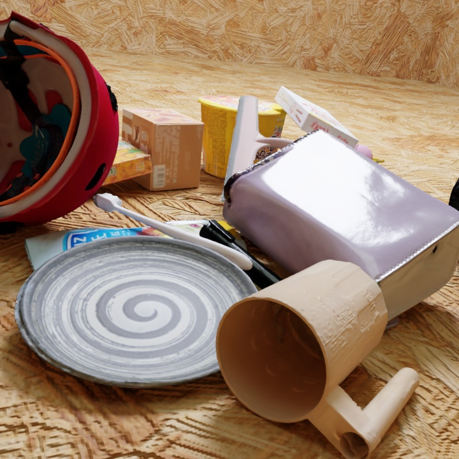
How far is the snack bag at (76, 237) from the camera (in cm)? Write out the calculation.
Opposite edges: (25, 251), (237, 230)
Actual span ≈ 19.9 cm
Span in pixels = √((237 − 25)² + (251 − 230)²) = 213 px
Focal length ≈ 580 px
Distance = focal length × actual span ÷ span in pixels = 580 × 19.9 ÷ 213 = 54.2 cm
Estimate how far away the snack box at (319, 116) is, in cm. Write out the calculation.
Opposite edges: (275, 97), (357, 144)
Actual span ≈ 13.6 cm
Span in pixels = √((357 − 275)² + (144 − 97)²) = 95 px
Distance = focal length × actual span ÷ span in pixels = 580 × 13.6 ÷ 95 = 83.0 cm
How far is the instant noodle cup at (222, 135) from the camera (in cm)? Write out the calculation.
Opposite edges: (200, 118), (285, 118)
Actual span ≈ 13.1 cm
Span in pixels = 285 − 200 = 85 px
Distance = focal length × actual span ÷ span in pixels = 580 × 13.1 ÷ 85 = 89.4 cm
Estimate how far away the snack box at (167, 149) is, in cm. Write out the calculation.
Opposite edges: (162, 109), (162, 190)
Actual span ≈ 11.3 cm
Span in pixels = 190 − 109 = 81 px
Distance = focal length × actual span ÷ span in pixels = 580 × 11.3 ÷ 81 = 80.9 cm
